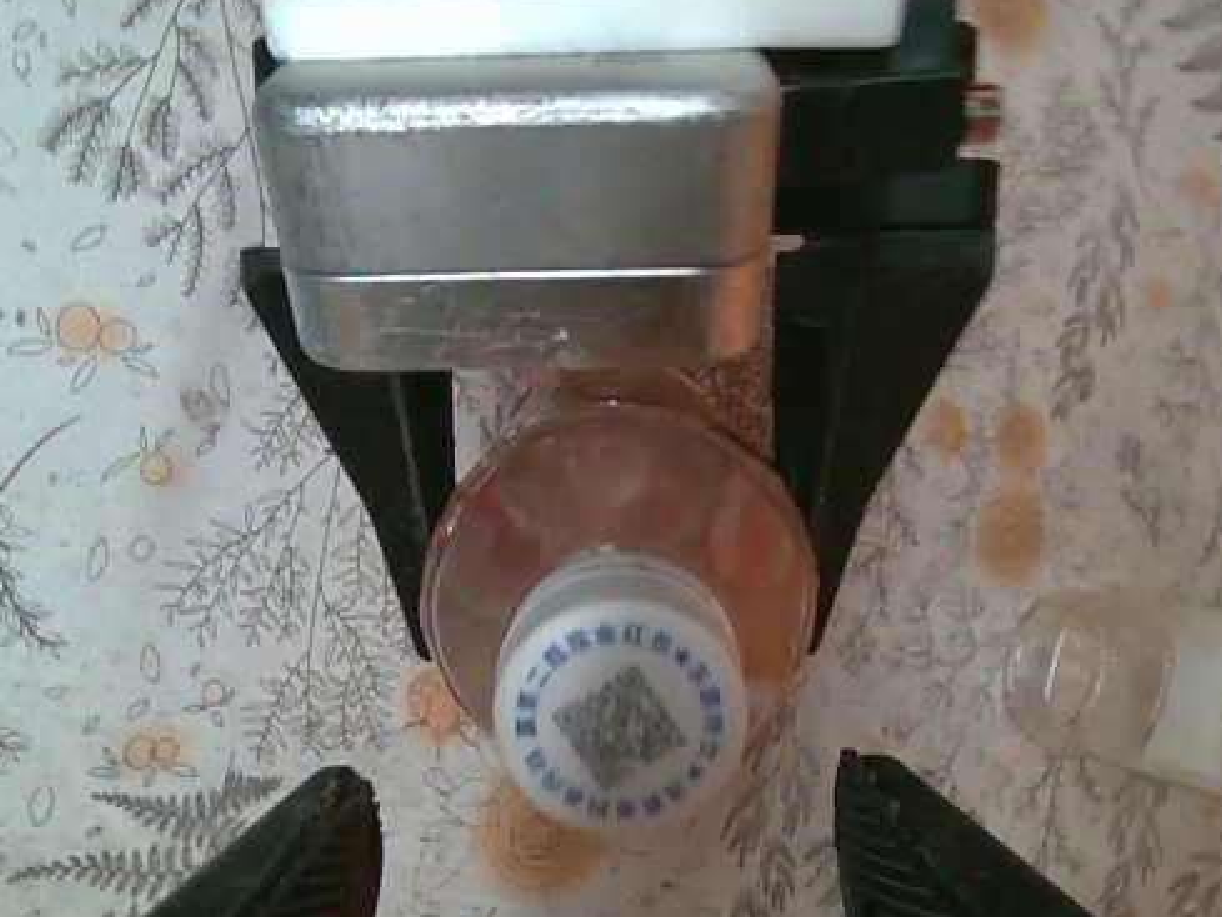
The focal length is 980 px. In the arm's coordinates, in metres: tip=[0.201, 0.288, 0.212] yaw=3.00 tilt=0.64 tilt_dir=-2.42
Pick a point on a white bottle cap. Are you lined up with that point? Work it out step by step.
White bottle cap: pixel (623, 725)
Spot straight below the gripper: (541, 760)
Error right in the picture: about 0.008 m
Error up in the picture: about 0.004 m
Picture right, in the arm's axes = (cos(yaw), sin(yaw)) = (cos(3.00), sin(3.00)) = (-0.990, 0.141)
Picture up, in the arm's axes = (-sin(yaw), cos(yaw)) = (-0.141, -0.990)
Move = error right * picture right + error up * picture up = 0.008 * (-0.990, 0.141) + 0.004 * (-0.141, -0.990) = (-0.008, -0.003) m
Goal = tip + move = (0.201, 0.288) + (-0.008, -0.003) = (0.193, 0.285) m
Length of the move = sqrt((-0.008)^2 + (-0.003)^2) = 0.009 m
Lined up (within 0.02 m)? 0.009 < 0.02, so yes
